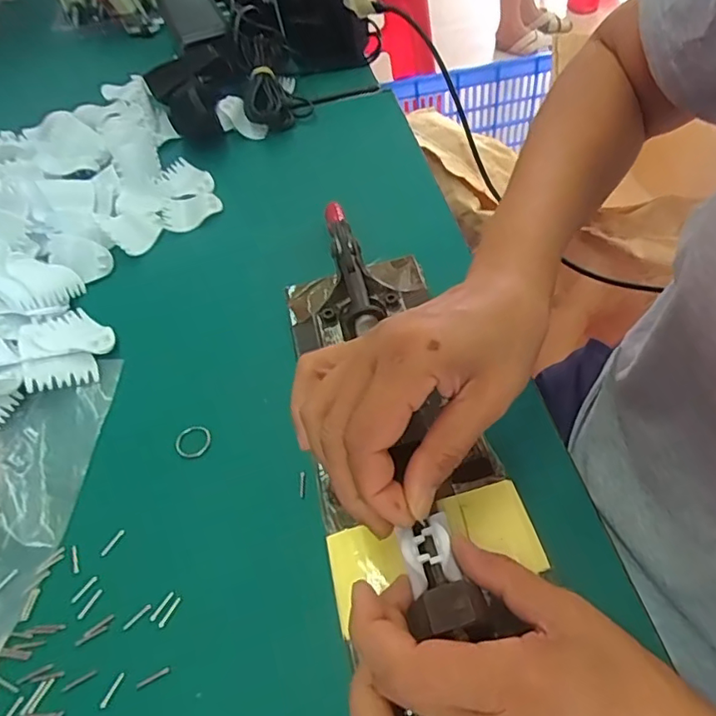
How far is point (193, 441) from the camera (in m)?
0.34
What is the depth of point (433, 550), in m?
0.24
